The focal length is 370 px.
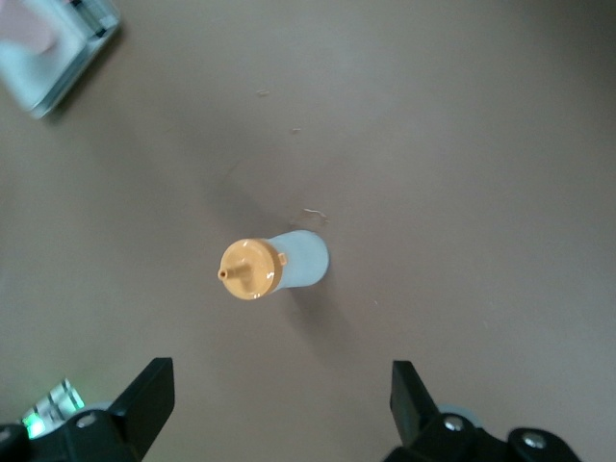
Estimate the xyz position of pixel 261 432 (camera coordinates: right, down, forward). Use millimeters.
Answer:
(-66, 268, 496)

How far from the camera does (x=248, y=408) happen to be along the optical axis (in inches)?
19.70

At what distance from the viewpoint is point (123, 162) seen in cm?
55.8

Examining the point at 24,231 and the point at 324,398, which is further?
the point at 24,231

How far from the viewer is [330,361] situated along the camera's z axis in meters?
0.47

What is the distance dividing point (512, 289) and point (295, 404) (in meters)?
0.30

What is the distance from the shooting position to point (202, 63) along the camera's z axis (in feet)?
1.70

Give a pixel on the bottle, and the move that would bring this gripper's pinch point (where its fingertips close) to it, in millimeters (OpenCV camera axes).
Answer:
(302, 259), offset (3, -32, 227)

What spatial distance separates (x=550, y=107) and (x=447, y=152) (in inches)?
4.46

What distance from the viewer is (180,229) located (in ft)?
1.74

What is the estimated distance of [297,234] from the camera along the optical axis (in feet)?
1.45

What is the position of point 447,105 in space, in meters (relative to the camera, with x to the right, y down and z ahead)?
(0.157, -0.146, 0.426)

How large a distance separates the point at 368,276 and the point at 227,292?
193 mm

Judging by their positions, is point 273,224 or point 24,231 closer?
point 273,224

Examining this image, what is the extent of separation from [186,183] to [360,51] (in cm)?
29.1

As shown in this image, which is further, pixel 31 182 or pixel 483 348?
pixel 31 182

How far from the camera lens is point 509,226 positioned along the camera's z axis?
1.339ft

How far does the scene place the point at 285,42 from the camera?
1.583 ft
